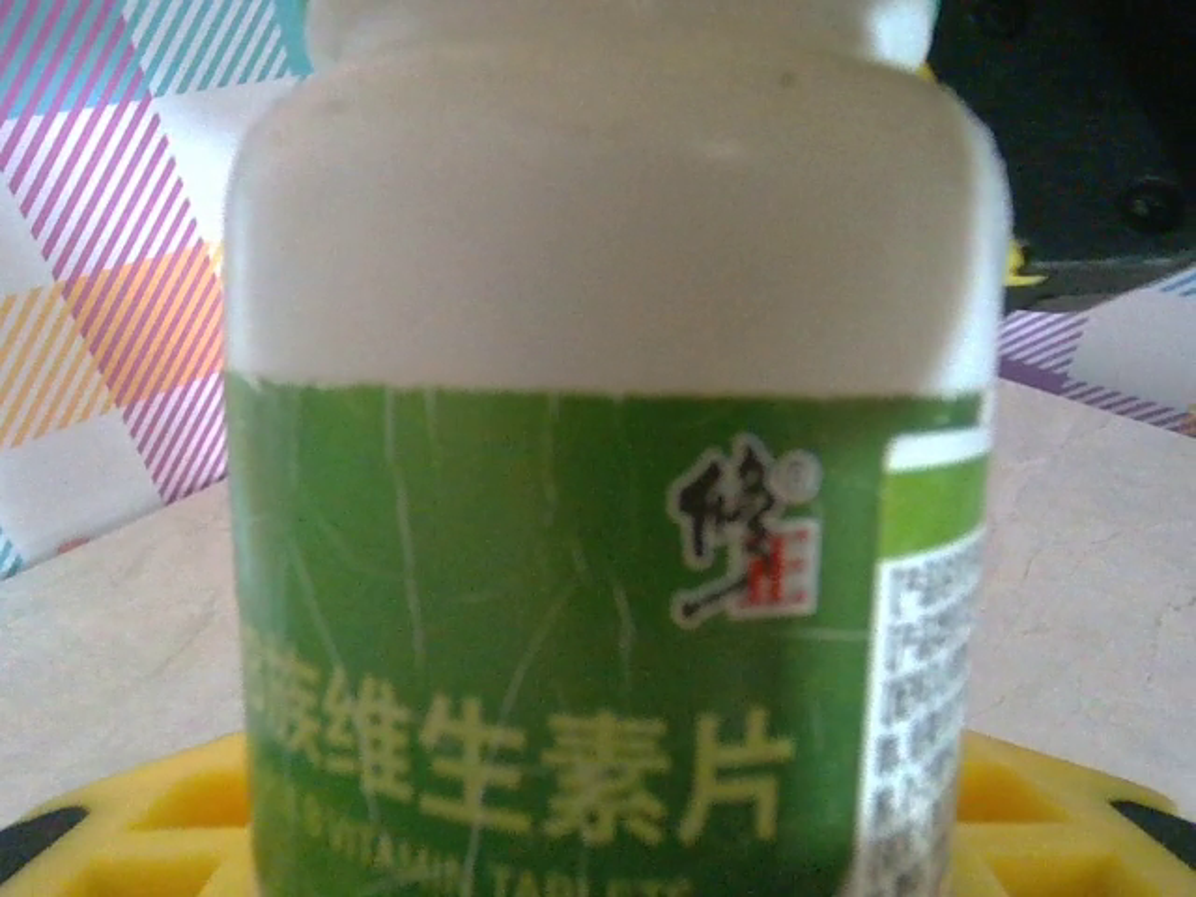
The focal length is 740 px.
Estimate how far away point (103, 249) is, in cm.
44.4
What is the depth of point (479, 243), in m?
0.045
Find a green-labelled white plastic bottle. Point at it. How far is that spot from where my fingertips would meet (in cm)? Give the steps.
Where the fingertips would meet: at (593, 728), depth ≈ 9.3 cm
Green-labelled white plastic bottle: at (617, 288), depth ≈ 4.5 cm
Forward = object depth − fingertip depth = 4.5 − 9.3 = -4.8 cm
Right of the fingertips ≈ 0.1 cm
Down from the fingertips ≈ -4.5 cm
Straight-line distance = √(forward² + right² + down²) = √((-4.8)² + 0.1² + (-4.5)²) = 6.6 cm
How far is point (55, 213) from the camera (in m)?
0.421
